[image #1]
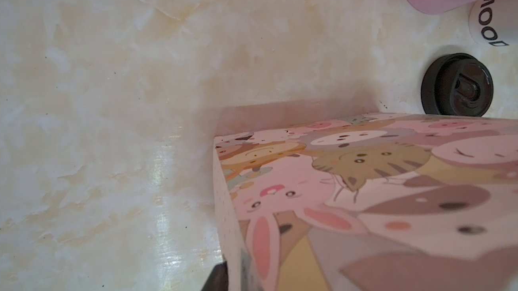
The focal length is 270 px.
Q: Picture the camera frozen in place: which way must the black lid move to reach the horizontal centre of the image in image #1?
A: left
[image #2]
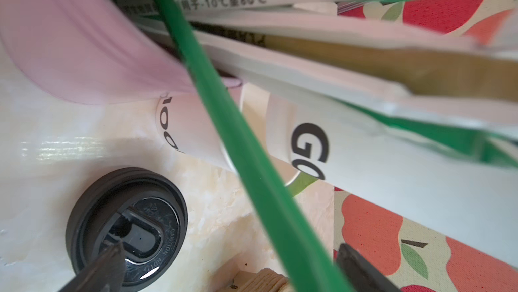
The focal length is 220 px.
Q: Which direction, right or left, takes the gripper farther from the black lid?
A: right
